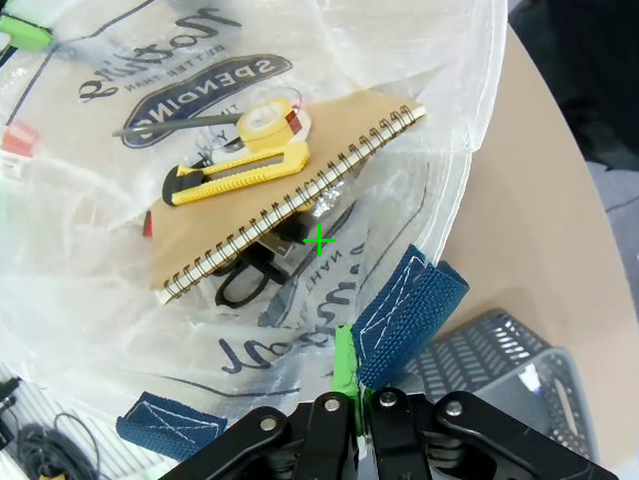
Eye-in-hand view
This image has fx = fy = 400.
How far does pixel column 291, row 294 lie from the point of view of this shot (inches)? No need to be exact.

9 in.

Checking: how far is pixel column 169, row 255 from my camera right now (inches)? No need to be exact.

10 in.

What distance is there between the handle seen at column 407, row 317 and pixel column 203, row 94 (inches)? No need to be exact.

9 in.

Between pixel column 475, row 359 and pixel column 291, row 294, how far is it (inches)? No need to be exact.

7 in.

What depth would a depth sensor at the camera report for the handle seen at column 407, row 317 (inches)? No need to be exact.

5 in.

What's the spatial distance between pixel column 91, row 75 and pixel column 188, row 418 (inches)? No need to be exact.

9 in.

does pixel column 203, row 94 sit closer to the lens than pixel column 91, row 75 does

Nope.

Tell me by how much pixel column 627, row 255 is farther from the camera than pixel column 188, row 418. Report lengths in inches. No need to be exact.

44 in.

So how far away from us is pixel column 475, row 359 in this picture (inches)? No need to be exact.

13 in.

